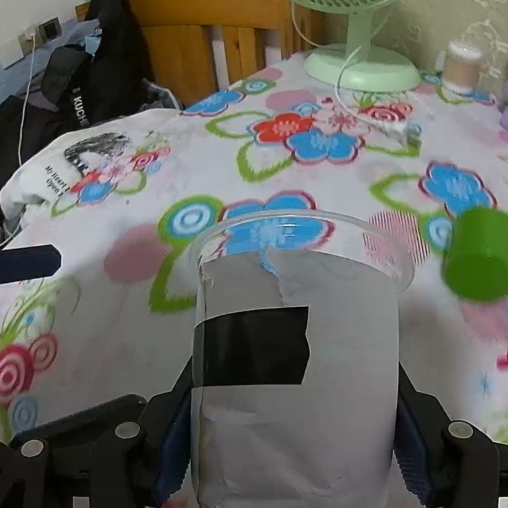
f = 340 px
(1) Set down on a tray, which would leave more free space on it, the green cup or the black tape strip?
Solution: The black tape strip.
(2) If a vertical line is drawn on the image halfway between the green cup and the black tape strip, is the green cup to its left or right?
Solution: Right.
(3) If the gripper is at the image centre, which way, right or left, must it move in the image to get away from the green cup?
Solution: Left.
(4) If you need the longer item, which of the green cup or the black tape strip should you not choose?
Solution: The black tape strip.
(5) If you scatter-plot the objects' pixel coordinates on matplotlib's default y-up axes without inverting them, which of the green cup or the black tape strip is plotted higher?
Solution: The black tape strip.
